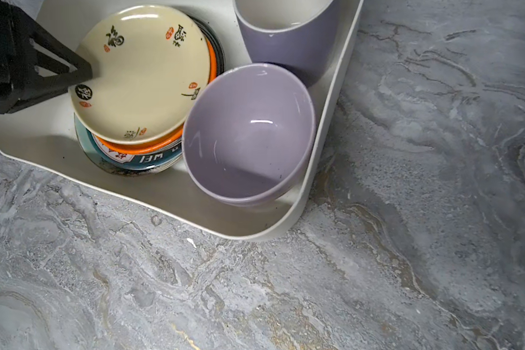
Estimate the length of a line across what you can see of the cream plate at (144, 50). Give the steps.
Real span ≈ 15.6 cm
Opposite edges: (99, 136), (176, 10)
Apparent span = sqrt((176 - 99)^2 + (136 - 10)^2) = 148 px
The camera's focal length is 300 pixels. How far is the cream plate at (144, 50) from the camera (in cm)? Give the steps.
Depth = focal length * real span / apparent span = 300 * 15.6 / 148 = 31.6 cm
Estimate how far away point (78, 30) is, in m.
0.412
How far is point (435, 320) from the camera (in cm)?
23.4
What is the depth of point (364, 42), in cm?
30.0
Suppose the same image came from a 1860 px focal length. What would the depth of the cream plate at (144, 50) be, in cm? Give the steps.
Depth = focal length * real span / apparent span = 1860 * 15.6 / 148 = 196.1 cm
